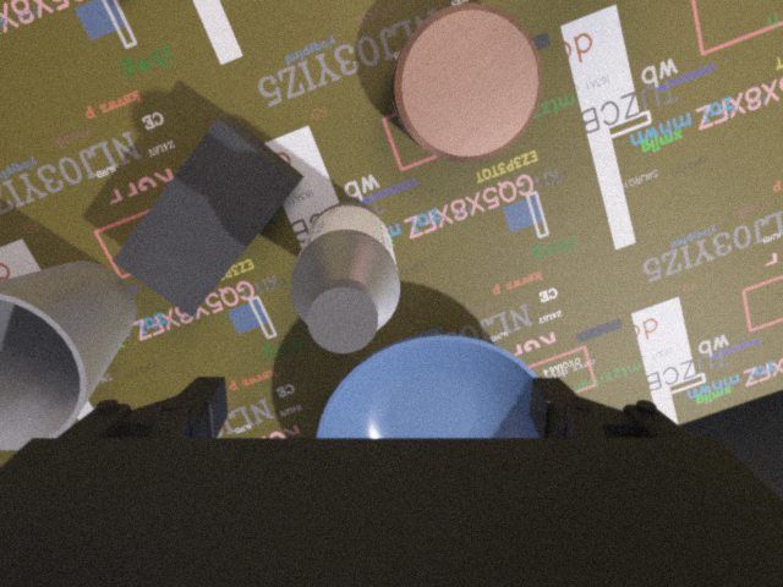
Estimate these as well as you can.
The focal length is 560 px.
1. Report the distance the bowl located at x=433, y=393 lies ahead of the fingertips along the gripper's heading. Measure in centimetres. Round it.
Around 23 centimetres to go.
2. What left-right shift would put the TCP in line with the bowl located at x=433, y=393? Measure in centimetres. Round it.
About 4 centimetres to the right, I think.
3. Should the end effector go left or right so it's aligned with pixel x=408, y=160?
Right, that's it.
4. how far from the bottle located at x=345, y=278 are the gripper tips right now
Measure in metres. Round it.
Around 0.10 metres, I'd say.
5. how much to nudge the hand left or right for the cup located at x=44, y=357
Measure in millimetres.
Best guess: 215 millimetres to the left.
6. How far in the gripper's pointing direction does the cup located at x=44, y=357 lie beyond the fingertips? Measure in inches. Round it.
8 inches in the pointing direction.
